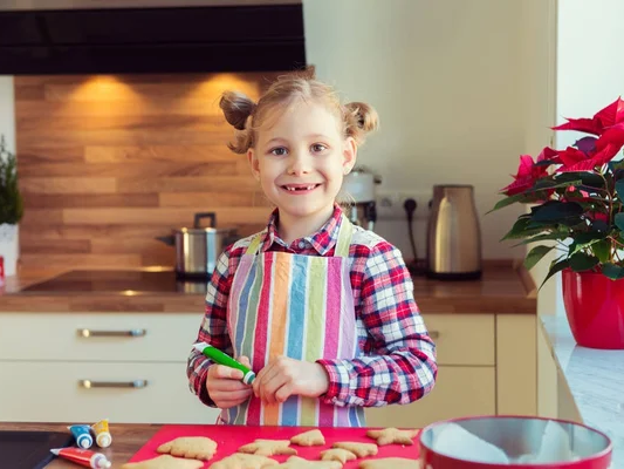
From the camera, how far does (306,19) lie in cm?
296

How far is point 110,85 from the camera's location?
3.02m

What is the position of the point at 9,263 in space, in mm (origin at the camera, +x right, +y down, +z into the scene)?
(-937, 89, 3029)

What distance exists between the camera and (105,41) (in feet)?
9.02

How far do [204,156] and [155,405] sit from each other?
2.76ft

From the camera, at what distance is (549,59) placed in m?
2.02

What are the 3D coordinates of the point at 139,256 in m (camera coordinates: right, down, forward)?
(-0.54, 0.07, 3.07)

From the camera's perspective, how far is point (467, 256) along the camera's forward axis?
2706mm

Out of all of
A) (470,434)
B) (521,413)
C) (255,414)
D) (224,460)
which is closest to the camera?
(470,434)

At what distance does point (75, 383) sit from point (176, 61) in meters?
0.93

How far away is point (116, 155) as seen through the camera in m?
3.04

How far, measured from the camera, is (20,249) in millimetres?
3102

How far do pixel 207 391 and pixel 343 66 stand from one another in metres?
1.76

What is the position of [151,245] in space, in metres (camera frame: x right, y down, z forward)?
(-0.50, 0.03, 3.06)

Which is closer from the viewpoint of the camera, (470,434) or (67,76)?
(470,434)

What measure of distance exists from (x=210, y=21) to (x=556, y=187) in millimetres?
1463

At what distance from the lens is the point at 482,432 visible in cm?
69

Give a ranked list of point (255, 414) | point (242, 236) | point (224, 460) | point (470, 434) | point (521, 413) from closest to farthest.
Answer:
point (470, 434)
point (224, 460)
point (255, 414)
point (521, 413)
point (242, 236)

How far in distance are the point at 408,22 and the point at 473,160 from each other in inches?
17.8

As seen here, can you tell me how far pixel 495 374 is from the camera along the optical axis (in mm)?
2429

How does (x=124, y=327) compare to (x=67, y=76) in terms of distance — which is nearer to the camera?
(x=124, y=327)

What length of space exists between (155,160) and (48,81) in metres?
0.41
